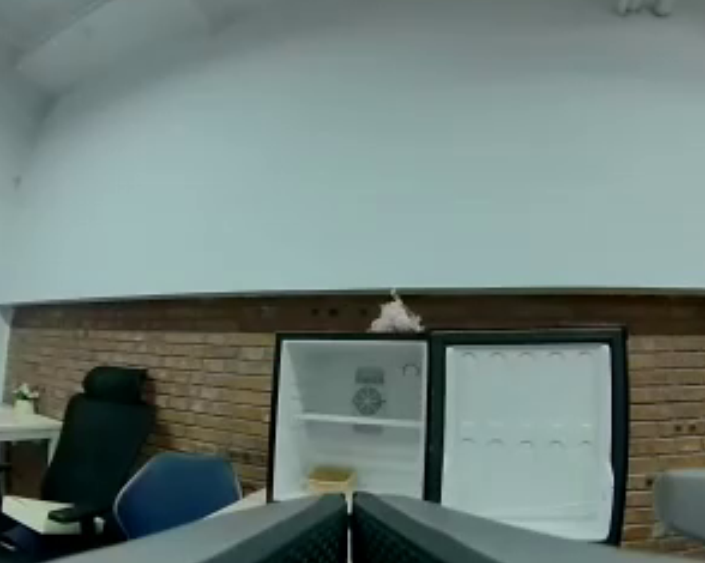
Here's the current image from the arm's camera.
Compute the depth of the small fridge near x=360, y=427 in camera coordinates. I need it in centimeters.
around 107.5 cm

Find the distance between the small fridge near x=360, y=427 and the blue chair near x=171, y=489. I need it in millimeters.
around 736 mm

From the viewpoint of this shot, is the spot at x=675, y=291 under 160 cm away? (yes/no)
yes

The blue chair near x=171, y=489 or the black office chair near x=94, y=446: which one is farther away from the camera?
the black office chair

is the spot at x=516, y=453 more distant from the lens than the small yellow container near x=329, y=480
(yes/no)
no

